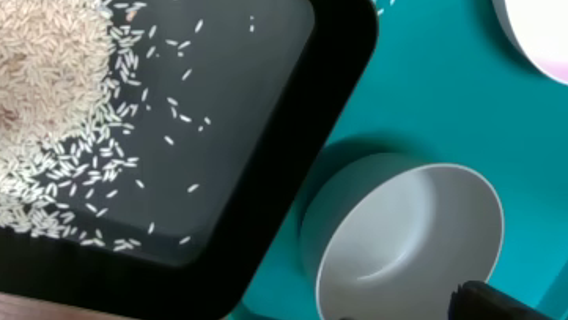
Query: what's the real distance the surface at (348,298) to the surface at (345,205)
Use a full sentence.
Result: Taking depth into account, the surface at (348,298) and the surface at (345,205) are 8.4 centimetres apart.
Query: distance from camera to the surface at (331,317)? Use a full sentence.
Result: The range from the camera to the surface at (331,317) is 31.2 centimetres.
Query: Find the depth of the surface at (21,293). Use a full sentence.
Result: The range from the camera to the surface at (21,293) is 22.2 centimetres.
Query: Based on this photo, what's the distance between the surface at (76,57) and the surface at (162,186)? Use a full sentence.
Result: In the real scene, the surface at (76,57) and the surface at (162,186) are separated by 8.4 centimetres, point to point.
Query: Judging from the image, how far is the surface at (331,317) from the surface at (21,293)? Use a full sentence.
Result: The surface at (331,317) and the surface at (21,293) sit about 17.3 centimetres from each other.
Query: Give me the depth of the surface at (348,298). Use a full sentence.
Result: The surface at (348,298) is at a depth of 33.7 centimetres.
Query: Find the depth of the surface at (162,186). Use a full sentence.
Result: From the viewpoint of this photo, the surface at (162,186) is 27.0 centimetres away.
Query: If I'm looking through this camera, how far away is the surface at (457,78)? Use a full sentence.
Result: The distance from the camera to the surface at (457,78) is 32.5 centimetres.
